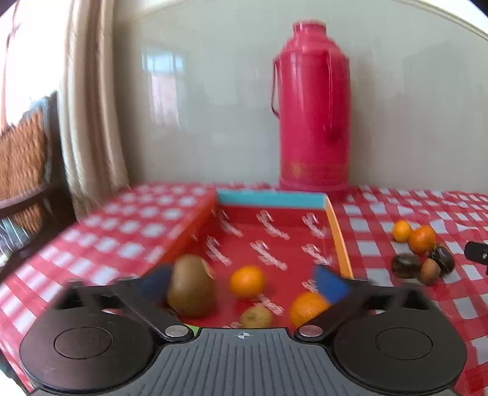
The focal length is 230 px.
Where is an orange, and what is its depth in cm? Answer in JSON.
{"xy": [248, 281], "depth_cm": 20.4}
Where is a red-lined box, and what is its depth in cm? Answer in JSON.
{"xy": [274, 199], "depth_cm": 33.1}
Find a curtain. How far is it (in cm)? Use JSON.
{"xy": [88, 106], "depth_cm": 48.7}
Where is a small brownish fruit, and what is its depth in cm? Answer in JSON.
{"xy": [255, 317], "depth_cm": 17.0}
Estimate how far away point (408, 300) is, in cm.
7.3
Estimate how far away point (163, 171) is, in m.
0.636
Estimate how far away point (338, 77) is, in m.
0.285
